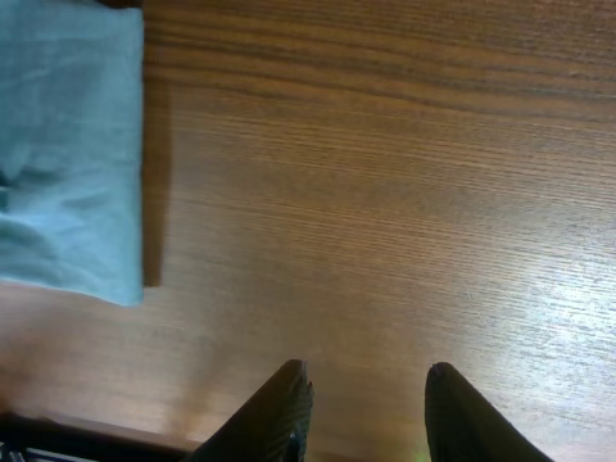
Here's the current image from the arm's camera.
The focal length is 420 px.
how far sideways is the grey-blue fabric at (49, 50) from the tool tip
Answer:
17.6 centimetres to the left
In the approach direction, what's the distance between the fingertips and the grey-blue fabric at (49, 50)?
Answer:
17.6 centimetres
